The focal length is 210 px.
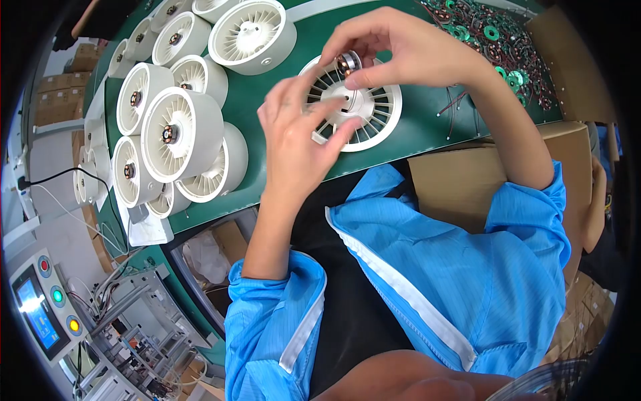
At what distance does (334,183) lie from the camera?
1.603 feet

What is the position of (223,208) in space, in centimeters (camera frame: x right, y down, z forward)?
(-18.5, 0.3, 38.2)

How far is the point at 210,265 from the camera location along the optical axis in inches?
35.73

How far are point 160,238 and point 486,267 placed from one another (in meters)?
0.65

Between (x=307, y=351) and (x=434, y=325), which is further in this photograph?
(x=307, y=351)

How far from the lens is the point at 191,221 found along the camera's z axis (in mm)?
410

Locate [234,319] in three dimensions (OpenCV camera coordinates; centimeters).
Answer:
(-14.1, 19.4, 29.5)

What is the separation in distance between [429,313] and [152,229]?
2.006ft

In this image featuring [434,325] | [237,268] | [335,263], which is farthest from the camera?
[237,268]

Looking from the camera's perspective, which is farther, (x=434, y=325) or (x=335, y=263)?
(x=335, y=263)

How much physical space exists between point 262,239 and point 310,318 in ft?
0.43

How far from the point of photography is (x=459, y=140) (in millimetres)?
262

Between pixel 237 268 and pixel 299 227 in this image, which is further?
pixel 299 227

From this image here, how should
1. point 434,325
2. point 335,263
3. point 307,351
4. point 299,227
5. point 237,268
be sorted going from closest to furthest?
point 434,325, point 307,351, point 335,263, point 237,268, point 299,227

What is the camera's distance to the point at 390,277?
0.619 ft

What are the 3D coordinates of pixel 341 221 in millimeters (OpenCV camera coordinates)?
(41, 23, 324)

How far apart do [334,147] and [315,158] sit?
26 mm

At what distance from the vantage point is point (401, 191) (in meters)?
0.43

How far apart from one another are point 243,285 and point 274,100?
288 mm

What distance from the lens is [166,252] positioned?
475 mm

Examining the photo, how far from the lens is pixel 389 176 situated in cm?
42.9

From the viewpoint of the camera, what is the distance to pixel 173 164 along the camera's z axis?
0.26 meters

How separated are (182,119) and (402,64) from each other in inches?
11.35
